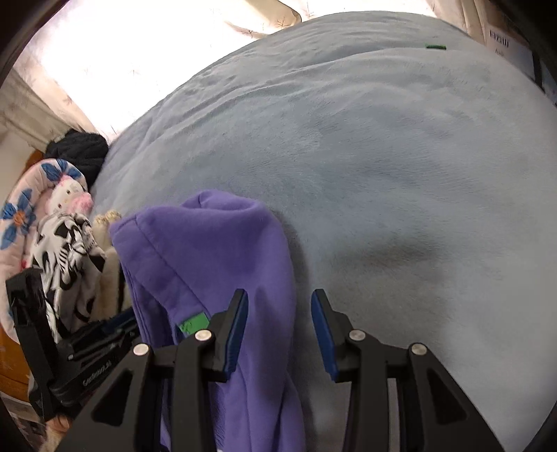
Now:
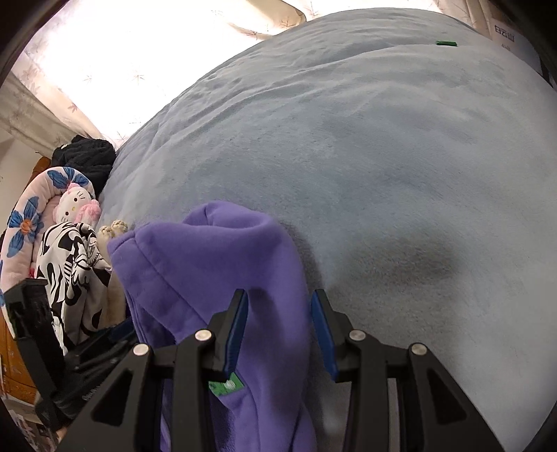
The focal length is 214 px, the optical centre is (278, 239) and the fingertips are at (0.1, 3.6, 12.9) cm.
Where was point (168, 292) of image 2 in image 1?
[165, 269]
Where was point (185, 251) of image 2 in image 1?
[182, 231]
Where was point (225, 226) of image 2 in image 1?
[220, 208]
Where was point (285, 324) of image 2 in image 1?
[275, 310]
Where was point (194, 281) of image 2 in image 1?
[189, 257]
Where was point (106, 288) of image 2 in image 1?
[100, 274]
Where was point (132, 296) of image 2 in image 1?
[131, 273]
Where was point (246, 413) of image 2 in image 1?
[236, 390]
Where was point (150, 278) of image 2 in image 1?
[149, 256]
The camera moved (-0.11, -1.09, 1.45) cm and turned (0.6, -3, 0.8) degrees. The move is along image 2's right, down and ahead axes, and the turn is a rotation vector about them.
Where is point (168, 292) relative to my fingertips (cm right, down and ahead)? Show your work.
Match in image 1: (165, 269)
Lens distortion: too large to triangulate
Depth by eye ≈ 12.9 cm
Right of the camera ≈ -7.6 cm
Down from the camera ≈ 3.6 cm
From the fingertips = (right, down, depth) - fingertips = (-7.6, 3.6, 12.9) - (0.1, 3.6, 12.9) = (-7.7, 0.0, 0.0) cm
If I closed now, would that point be between the fingertips? no
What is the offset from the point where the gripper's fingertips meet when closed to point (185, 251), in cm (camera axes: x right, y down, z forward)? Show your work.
Match in image 1: (182, 231)
Lens distortion: too large to triangulate
Depth by eye ≈ 13.0 cm
Right of the camera ≈ -6.1 cm
Down from the camera ≈ 0.8 cm
From the fingertips = (right, down, depth) - fingertips = (-6.1, 0.8, 13.0) - (0.1, 3.6, 12.9) = (-6.2, -2.8, 0.1) cm
If I closed now, would that point be between the fingertips? no
